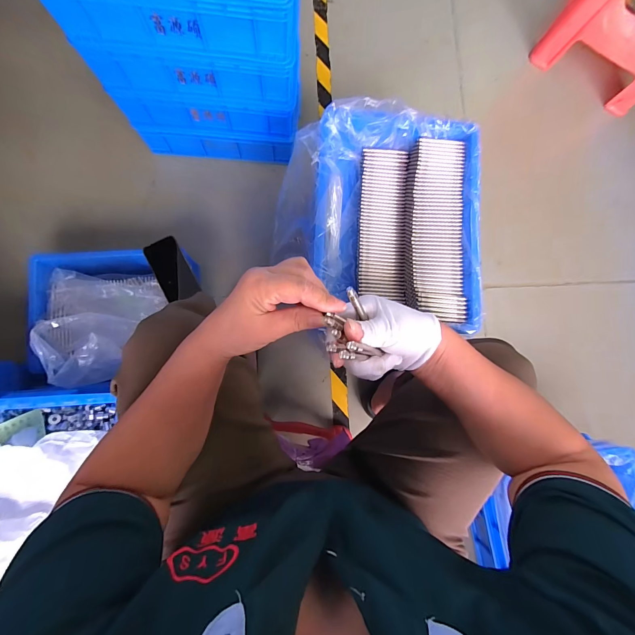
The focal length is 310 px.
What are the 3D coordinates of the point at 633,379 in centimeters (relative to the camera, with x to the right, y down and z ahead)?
(93.1, 18.4, 91.7)

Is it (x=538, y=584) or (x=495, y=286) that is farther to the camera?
(x=495, y=286)

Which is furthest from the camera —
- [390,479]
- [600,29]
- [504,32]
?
[504,32]

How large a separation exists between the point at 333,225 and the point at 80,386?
0.549 m

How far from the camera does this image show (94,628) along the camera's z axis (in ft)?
0.537

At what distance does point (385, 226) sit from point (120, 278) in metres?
0.612

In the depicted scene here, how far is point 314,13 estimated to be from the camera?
0.918 meters

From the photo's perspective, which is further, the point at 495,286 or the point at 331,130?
the point at 495,286

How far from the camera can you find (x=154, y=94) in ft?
2.204

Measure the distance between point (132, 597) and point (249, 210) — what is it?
834mm

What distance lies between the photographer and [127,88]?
0.654 meters

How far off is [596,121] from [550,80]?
196mm

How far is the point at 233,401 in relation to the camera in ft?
1.343

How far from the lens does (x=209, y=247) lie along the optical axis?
0.869 m

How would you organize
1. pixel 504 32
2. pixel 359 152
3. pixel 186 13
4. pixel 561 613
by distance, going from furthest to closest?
1. pixel 504 32
2. pixel 359 152
3. pixel 186 13
4. pixel 561 613

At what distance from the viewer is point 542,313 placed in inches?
36.34

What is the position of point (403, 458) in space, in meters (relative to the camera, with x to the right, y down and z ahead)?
(0.116, 0.189, 0.417)

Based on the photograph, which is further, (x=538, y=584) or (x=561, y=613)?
(x=538, y=584)

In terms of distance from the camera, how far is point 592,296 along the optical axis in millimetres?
921

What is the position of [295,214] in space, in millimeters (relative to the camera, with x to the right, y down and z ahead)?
(-44, -211, 637)

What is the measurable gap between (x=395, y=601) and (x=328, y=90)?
110.3 centimetres

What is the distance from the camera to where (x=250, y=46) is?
0.553 meters

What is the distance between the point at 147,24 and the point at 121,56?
0.096 metres
